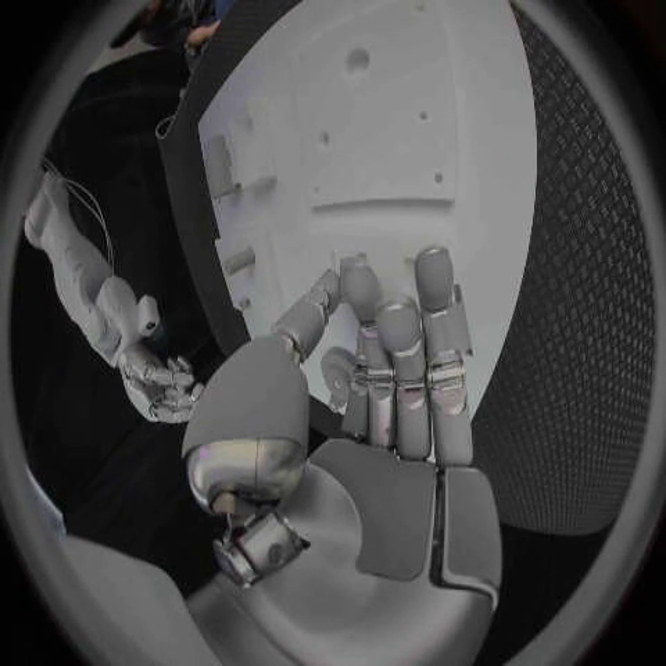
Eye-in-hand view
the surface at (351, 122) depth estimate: 98 millimetres
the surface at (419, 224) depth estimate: 114 millimetres
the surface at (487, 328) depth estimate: 114 millimetres
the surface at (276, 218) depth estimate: 181 millimetres
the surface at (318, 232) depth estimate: 159 millimetres
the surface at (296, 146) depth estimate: 133 millimetres
